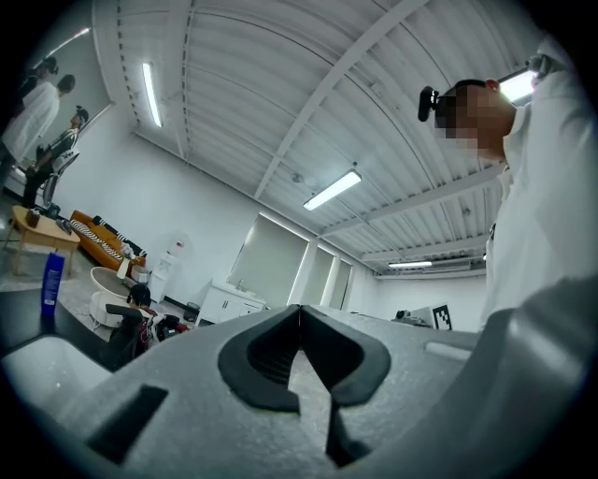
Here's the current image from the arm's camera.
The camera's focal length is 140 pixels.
Prompt: Looking at this photo, is the point at 187,191 farther from the camera than the point at 405,297?
Response: nope

Prompt: Looking at this photo, is the point at 255,216 farther from the camera than the point at 386,271?
Response: nope

Prompt: Looking at this photo, is the point at 316,212 farther from the camera than the point at 192,274?
Response: yep

Prompt: If I'm looking through this camera, how far away is the point at 223,297 (m)? Reply in plain English.
Response: The camera is separated from the point at 223,297 by 2.15 m.

Prompt: How much is the distance from the point at 187,191 to the point at 405,297 (m)? Reply in plain English.
Response: Taking depth into account, the point at 187,191 and the point at 405,297 are 7.02 m apart.

